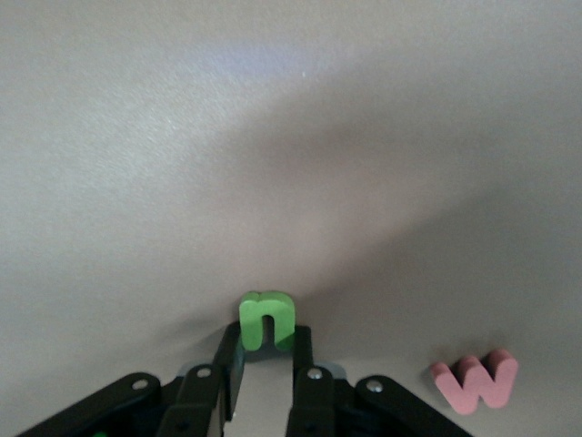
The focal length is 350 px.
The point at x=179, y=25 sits 13.1 centimetres from the camera.
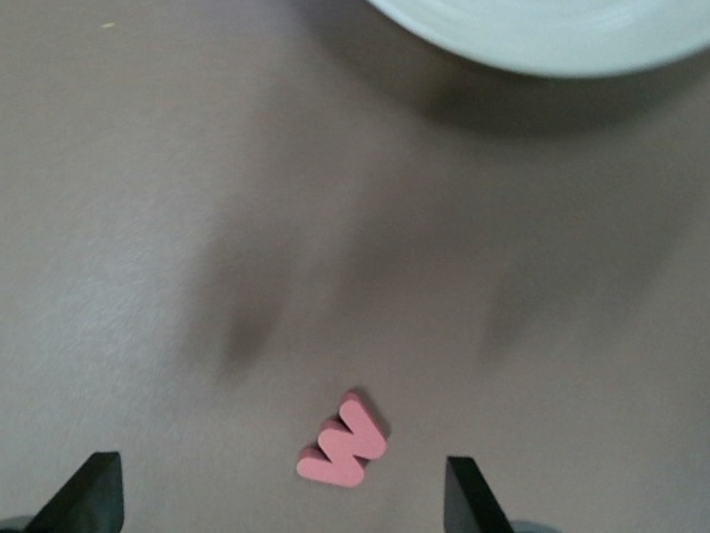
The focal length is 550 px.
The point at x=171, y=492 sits 21.2 centimetres from the camera.
